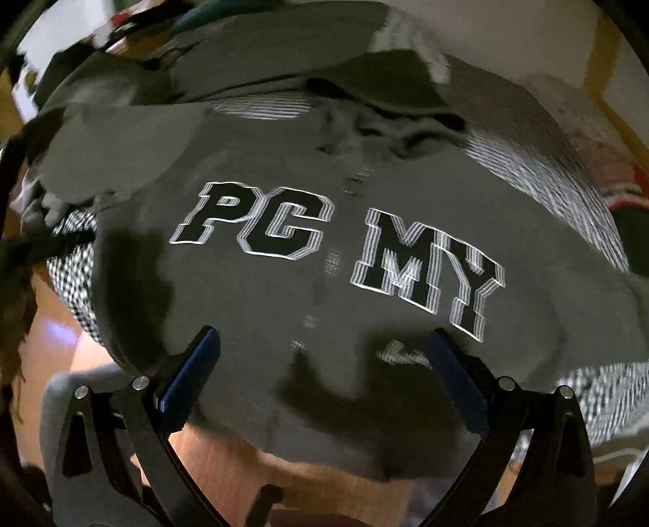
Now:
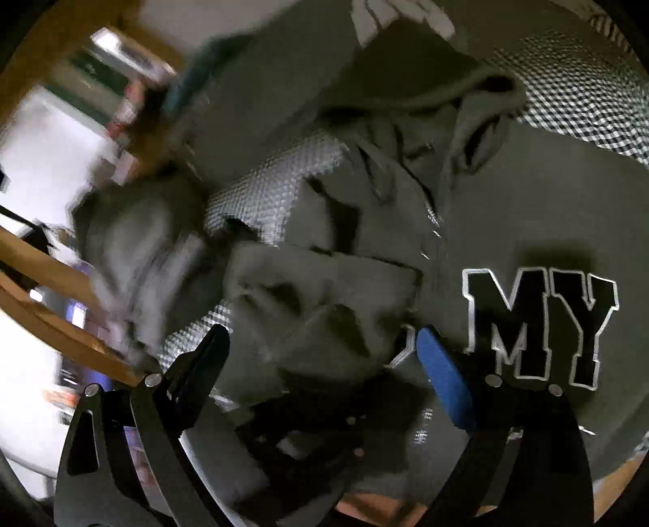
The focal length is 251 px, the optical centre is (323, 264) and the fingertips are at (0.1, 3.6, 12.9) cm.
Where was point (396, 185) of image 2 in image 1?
[343, 141]
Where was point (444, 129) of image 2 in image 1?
[395, 128]
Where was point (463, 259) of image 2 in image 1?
[375, 203]
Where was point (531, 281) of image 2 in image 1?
[427, 234]
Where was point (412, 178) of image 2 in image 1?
[359, 141]
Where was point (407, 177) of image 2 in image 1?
[355, 139]
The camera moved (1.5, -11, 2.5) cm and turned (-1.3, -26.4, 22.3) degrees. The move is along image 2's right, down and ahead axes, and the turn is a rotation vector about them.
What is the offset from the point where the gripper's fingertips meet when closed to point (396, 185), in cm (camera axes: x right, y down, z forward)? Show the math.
In image 1: (343, 141)
Lens distortion: too large to triangulate
Depth ≈ 25.0 cm
Right of the camera ≈ 7.7 cm
Down from the camera ≈ -8.3 cm
Offset = (right, down, depth) − fingertips = (7.7, -8.3, 25.0) − (0.1, 3.6, 12.9) = (7.6, -11.9, 12.1) cm
Between the fingers? no
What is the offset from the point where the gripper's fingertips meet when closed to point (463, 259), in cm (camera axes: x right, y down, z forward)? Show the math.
In image 1: (375, 203)
Lens distortion: noticeable, but triangulation still works here
With the camera's turn undone = (375, 203) rotated by (1.3, 26.4, -22.3) degrees = (479, 139)
Disparity in y = 139 − 259 = -120 px
Pixels from centre = 139 − 264 = -125 px
Depth = (focal length × move down − pixels from centre × move ahead) / disparity = (251 × (-11) − (-125) × 2.5) / (-120) = (-2761 − (-312.5)) / (-120) = -2448.5 / (-120) = 20.4 cm
Right of the camera ≈ 12.7 cm
Down from the camera ≈ -0.5 cm
Offset = (right, down, depth) − fingertips = (12.7, -0.5, 20.4) − (0.1, 3.6, 12.9) = (12.6, -4.1, 7.5) cm
Between the fingers? no
